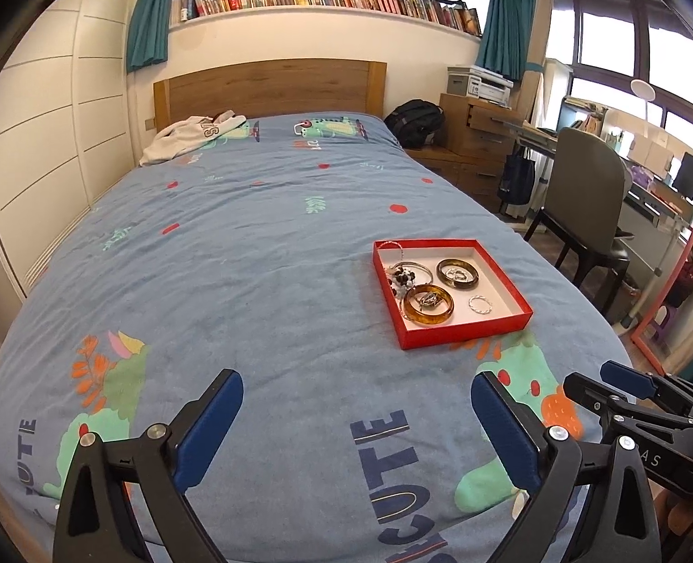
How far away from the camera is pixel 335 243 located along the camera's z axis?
1.703 ft

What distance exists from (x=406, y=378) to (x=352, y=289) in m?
0.16

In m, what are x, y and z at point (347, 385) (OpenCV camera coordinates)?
(0.001, 0.116, 0.298)

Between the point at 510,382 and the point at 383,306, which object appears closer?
the point at 510,382

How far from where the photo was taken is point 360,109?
1.65m

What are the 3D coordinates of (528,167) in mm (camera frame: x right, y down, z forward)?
(1195, -772, 1474)

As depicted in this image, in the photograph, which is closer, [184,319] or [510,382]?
[510,382]

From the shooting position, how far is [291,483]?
21.2cm

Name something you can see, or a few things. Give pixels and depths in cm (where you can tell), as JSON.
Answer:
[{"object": "thin silver ring", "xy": [480, 305]}, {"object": "dark brown bangle", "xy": [458, 275]}, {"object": "wooden headboard", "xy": [269, 88], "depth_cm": 144.7}, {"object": "chair", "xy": [584, 195], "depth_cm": 78.7}, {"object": "shallow red tray", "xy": [468, 334], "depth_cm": 33.8}, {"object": "grey garment", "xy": [190, 133], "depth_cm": 117.9}]

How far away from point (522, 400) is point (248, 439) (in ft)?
1.05

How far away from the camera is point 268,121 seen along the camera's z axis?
4.399 ft

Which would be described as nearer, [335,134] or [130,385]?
[130,385]

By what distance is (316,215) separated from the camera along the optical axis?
0.61 m

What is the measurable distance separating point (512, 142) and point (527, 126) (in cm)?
48.7

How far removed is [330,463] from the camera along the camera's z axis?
231 mm

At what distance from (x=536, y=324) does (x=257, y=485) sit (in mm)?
437

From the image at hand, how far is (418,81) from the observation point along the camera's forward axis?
1.60 metres

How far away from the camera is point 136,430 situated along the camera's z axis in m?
0.23
